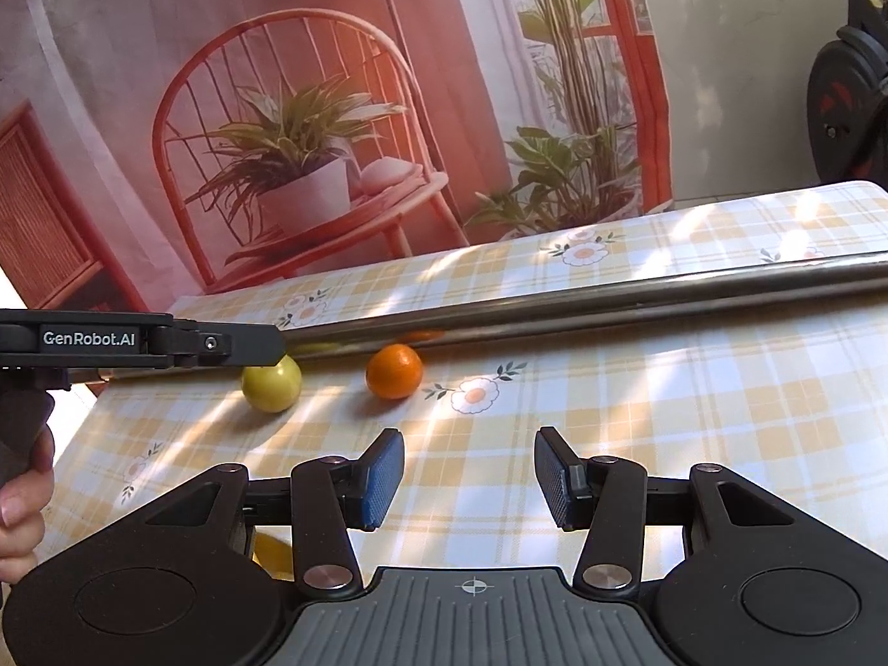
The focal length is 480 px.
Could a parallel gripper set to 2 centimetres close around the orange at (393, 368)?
no
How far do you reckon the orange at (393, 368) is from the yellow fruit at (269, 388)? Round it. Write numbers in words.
ten centimetres
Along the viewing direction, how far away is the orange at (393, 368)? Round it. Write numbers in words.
thirty centimetres
